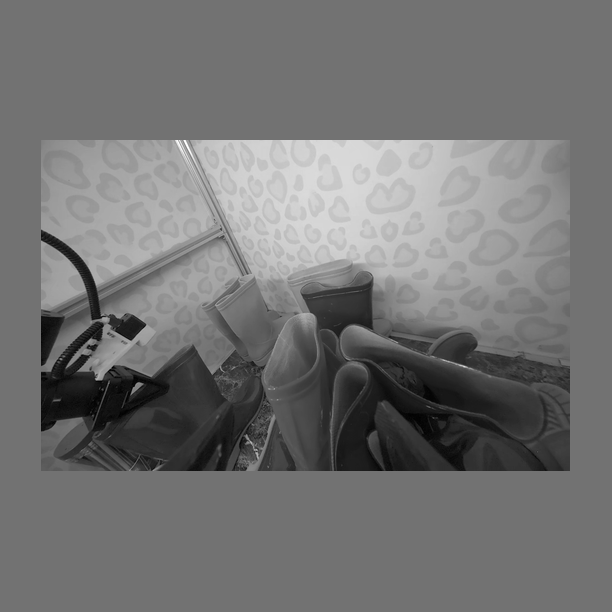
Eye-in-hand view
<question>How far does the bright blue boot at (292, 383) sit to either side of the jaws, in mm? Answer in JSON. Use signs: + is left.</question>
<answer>{"left_mm": 11}</answer>
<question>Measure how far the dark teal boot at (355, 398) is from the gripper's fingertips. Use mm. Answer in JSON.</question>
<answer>{"answer_mm": 108}</answer>
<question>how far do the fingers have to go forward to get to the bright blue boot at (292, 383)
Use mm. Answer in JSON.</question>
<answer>{"answer_mm": 54}</answer>
